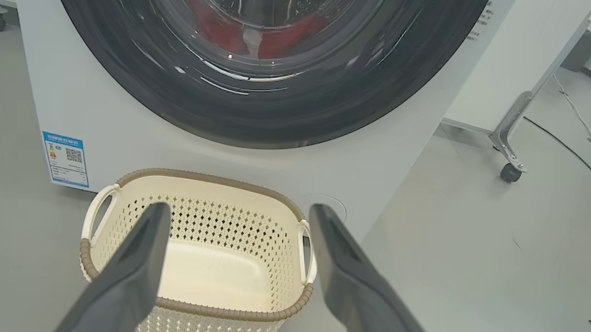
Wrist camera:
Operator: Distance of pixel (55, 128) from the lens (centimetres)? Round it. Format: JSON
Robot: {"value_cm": 50}
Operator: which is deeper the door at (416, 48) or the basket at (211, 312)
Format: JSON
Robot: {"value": "door"}
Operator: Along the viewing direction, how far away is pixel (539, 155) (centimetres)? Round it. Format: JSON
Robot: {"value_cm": 146}
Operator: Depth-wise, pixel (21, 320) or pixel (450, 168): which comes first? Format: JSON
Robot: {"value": "pixel (21, 320)"}
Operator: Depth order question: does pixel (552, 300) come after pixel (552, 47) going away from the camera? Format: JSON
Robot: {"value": false}
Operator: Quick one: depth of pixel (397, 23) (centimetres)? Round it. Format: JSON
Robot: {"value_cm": 42}
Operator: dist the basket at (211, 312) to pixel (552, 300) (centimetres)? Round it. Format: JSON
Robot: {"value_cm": 79}
